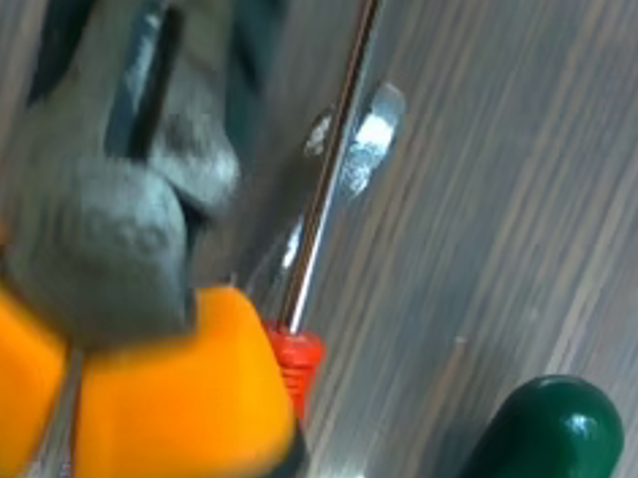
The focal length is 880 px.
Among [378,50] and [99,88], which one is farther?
[378,50]

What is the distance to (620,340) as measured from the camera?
5.82 inches

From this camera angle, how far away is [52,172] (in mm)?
80

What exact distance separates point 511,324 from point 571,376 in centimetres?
1.4

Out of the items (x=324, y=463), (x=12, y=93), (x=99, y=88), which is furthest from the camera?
(x=324, y=463)

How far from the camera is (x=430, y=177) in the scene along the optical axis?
0.437ft

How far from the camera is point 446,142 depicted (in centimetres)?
13.3

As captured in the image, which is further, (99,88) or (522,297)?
(522,297)

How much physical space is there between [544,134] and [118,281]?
79mm

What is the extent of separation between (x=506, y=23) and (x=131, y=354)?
7.8 centimetres

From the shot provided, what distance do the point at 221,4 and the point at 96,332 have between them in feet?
0.106

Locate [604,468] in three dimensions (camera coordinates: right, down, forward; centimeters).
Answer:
(3.8, 3.1, 12.6)

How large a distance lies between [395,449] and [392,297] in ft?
0.081

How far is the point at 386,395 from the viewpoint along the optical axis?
0.138 m

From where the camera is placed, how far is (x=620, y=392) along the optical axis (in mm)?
150

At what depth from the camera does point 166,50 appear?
0.262 feet

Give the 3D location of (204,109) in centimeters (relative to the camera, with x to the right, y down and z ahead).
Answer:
(-1.1, -1.2, 8.1)

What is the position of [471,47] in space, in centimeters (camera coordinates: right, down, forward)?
(2.1, -2.7, 13.2)

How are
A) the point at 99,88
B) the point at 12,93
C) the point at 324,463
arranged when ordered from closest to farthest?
1. the point at 99,88
2. the point at 12,93
3. the point at 324,463

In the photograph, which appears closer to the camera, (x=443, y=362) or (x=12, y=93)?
(x=12, y=93)

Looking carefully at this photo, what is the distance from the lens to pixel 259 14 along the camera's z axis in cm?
8.3

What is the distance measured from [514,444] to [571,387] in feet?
0.036

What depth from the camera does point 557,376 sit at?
0.145 meters
